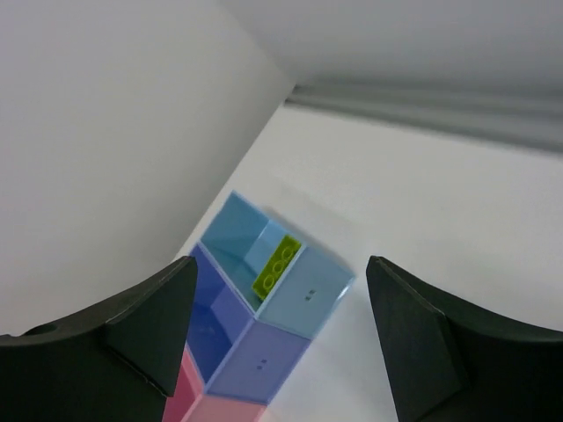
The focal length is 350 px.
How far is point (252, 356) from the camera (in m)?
0.292
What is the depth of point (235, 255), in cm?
44.1
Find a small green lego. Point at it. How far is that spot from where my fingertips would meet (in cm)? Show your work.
Where the fingertips would meet: at (281, 265), depth: about 14.9 cm
Small green lego: at (288, 246), depth: about 33.2 cm
Forward = object depth - fingertip depth = 33.2 - 14.9 = 18.3 cm
Right of the fingertips: about 0.3 cm
Down from the fingertips: about 0.8 cm
Straight-line distance = sqrt(forward^2 + right^2 + down^2) = sqrt(18.3^2 + 0.3^2 + 0.8^2) = 18.3 cm
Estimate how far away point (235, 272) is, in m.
0.380
